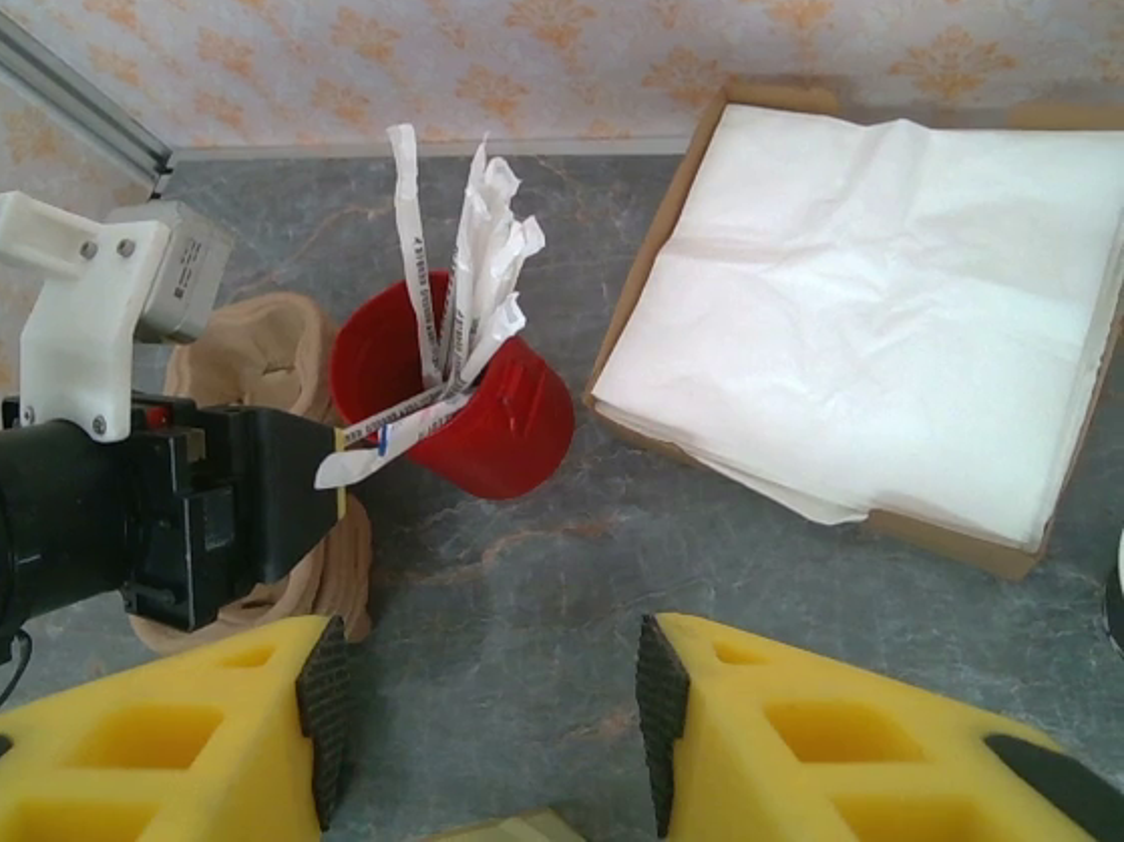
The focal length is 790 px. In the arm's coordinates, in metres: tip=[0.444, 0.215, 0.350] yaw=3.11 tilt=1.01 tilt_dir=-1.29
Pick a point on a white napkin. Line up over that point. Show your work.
White napkin: at (867, 328)
Spot straight below the gripper: (802, 731)
Error right in the image ~ 0.065 m
Error up in the image ~ 0.171 m
Image right, in the arm's axes = (cos(yaw), sin(yaw)) = (cos(3.11), sin(3.11)) = (-1.000, 0.032)
Image up, in the arm's axes = (-sin(yaw), cos(yaw)) = (-0.032, -1.000)
Move = error right * image right + error up * image up = 0.065 * (-1.000, 0.032) + 0.171 * (-0.032, -1.000) = (-0.070, -0.169) m
Goal = tip + move = (0.444, 0.215) + (-0.070, -0.169) = (0.374, 0.046) m
Distance to move = sqrt((-0.070)**2 + (-0.169)**2) = 0.183 m
Lined up to begin with (within 0.02 m)? 0.183 >= 0.02, so no
